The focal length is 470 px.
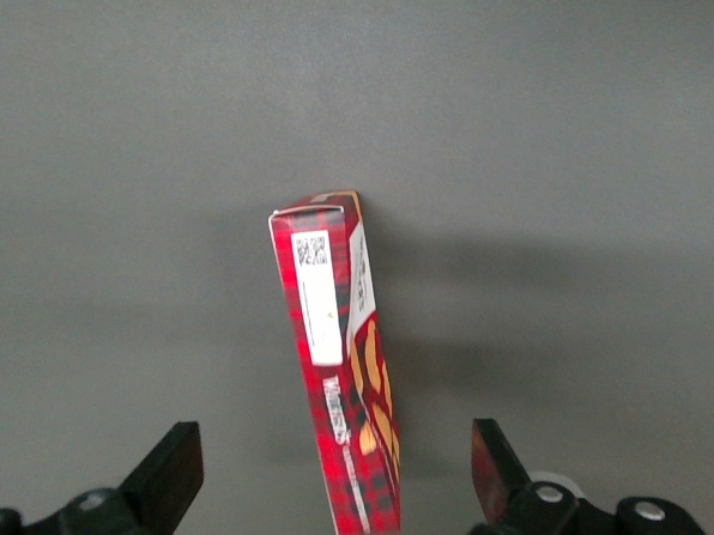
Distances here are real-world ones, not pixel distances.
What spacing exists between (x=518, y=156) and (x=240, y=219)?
0.202m

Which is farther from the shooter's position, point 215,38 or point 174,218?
point 174,218

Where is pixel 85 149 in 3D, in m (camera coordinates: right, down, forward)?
(-0.197, -0.086, 0.341)

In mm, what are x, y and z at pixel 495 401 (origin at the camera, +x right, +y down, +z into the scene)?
(109, 106, 362)

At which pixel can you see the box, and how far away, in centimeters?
(338, 388), 26.5 centimeters

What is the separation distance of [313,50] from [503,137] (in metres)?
0.140

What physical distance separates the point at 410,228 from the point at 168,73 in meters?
0.199

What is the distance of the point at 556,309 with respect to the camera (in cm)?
34.0

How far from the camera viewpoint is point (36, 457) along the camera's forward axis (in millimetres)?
413

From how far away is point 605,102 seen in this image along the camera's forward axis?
0.303 metres

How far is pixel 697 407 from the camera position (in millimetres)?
347

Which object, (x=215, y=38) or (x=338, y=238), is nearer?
(x=338, y=238)

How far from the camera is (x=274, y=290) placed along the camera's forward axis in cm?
35.6

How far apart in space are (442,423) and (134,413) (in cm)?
25.8

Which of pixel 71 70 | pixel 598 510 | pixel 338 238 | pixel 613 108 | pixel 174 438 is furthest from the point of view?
pixel 71 70

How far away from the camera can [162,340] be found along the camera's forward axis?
0.374 metres

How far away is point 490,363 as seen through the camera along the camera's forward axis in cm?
35.5

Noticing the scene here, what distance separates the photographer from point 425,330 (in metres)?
0.353
